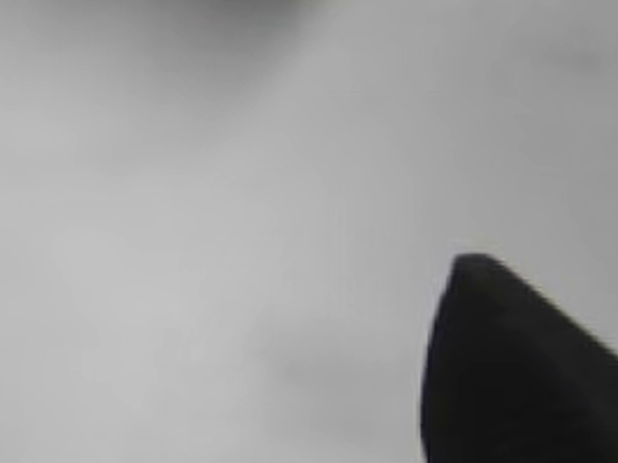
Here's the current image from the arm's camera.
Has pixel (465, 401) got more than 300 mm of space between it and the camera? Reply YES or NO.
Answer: NO
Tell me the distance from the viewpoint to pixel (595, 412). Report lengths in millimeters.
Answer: 94 mm
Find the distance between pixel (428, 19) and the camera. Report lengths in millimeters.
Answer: 429 mm
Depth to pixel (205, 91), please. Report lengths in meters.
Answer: 0.417 m
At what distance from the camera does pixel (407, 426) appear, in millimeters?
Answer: 379 mm
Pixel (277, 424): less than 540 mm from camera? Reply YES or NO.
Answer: YES
